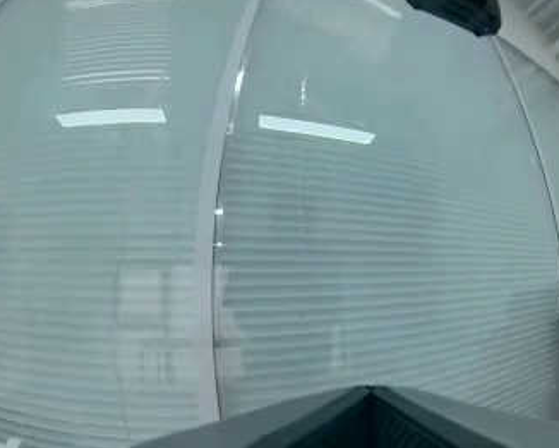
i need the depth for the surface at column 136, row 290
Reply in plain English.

Along the camera's viewing axis, the surface at column 136, row 290 is 42.9 cm out.

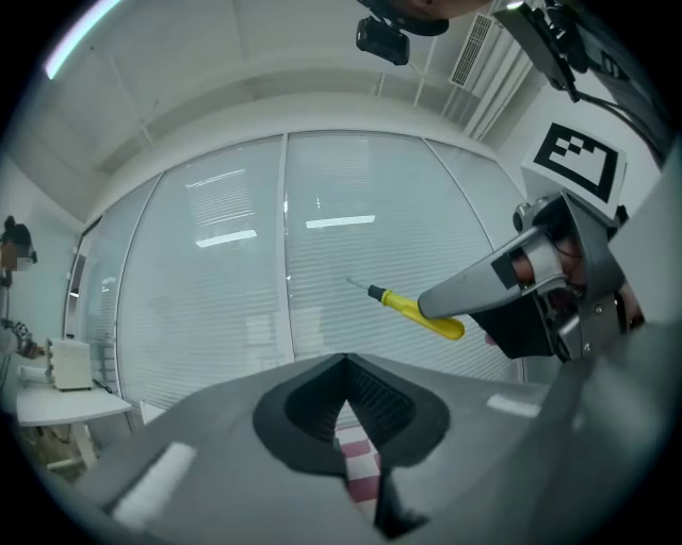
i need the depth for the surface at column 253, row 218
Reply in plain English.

Along the camera's viewing axis, the surface at column 253, row 218 is 61.8 cm out.

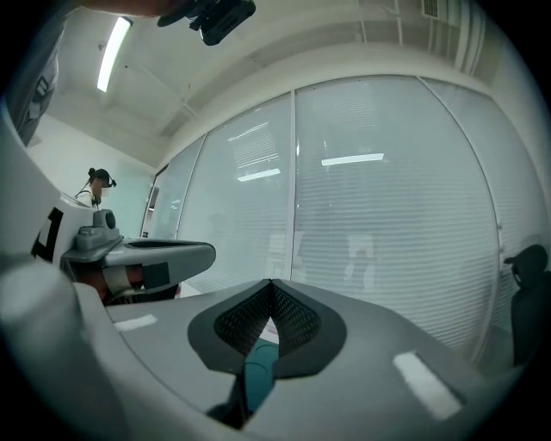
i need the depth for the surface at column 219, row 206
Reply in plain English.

Along the camera's viewing axis, the surface at column 219, row 206 is 80.5 cm out.

